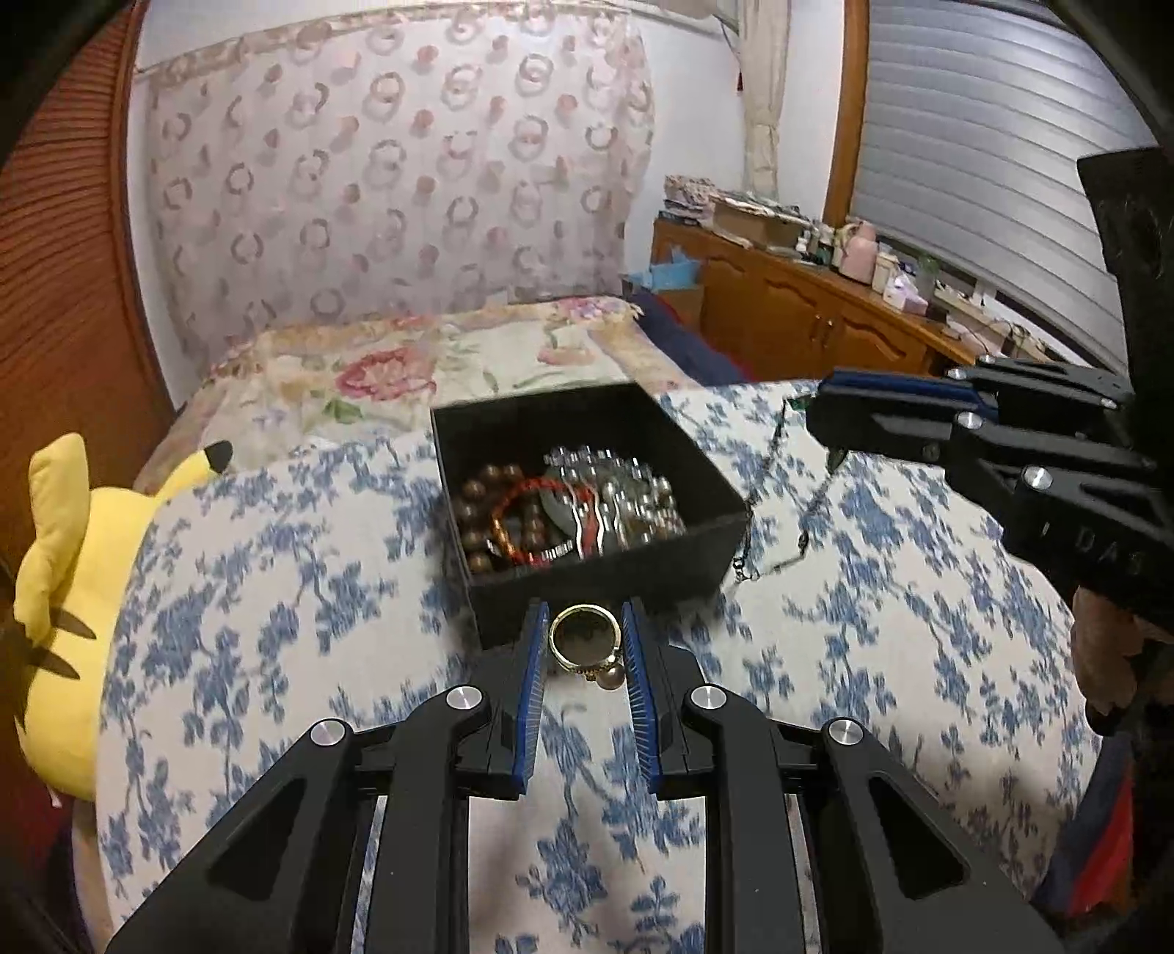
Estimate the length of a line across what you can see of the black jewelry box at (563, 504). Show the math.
Physical size ≈ 13.6 cm
Opposite edges: (451, 530), (719, 470)
Apparent size = √((719 - 451)² + (530 - 470)²) = 275 px
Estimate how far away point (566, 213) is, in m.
1.775
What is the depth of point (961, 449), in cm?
8.0
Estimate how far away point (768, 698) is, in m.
0.183
